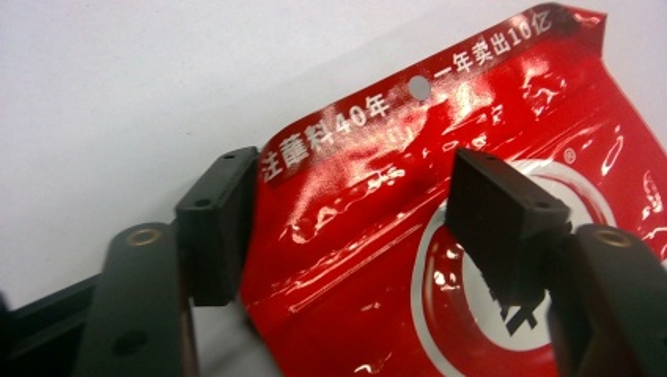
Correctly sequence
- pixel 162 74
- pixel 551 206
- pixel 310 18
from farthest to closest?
pixel 310 18 > pixel 162 74 > pixel 551 206

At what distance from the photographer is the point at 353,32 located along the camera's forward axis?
14.4 centimetres

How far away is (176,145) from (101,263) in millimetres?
40

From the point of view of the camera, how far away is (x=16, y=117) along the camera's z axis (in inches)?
3.99

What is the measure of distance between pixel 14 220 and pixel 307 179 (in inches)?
3.14

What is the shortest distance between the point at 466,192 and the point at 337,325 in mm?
44

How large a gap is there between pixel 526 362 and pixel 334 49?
0.415 feet

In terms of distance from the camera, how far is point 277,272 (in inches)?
3.10

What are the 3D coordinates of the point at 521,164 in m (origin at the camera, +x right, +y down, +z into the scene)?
(0.055, -0.007, 0.099)

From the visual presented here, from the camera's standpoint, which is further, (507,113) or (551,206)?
(507,113)

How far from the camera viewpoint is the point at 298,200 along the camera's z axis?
8.2cm

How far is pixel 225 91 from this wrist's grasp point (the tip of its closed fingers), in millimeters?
53

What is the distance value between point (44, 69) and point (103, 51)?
18mm

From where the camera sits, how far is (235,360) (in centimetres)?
8.9

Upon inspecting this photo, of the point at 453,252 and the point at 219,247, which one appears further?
the point at 453,252

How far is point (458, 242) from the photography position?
87 mm

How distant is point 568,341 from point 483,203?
30 millimetres

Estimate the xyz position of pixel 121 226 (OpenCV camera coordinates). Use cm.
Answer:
(-5.9, 1.1, 9.5)

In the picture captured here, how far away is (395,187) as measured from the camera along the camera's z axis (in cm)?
8.8

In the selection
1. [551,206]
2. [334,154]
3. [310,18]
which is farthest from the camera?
[310,18]

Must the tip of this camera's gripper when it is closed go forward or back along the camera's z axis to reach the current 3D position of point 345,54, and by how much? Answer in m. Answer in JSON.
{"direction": "forward", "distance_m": 0.031}

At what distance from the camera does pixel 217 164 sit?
3.31 inches

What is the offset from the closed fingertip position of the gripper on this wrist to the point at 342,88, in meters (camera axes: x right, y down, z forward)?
(-0.001, -0.034, 0.023)

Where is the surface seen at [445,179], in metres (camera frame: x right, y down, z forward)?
(0.030, -0.003, 0.092)

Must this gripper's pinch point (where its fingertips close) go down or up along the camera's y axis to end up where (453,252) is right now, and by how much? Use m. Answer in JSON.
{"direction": "down", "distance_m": 0.021}

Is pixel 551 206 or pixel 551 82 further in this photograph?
pixel 551 82

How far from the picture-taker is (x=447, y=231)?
90 millimetres
